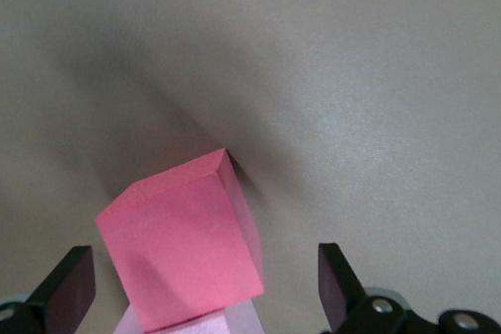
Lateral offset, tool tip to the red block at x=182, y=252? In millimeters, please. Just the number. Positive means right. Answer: -10
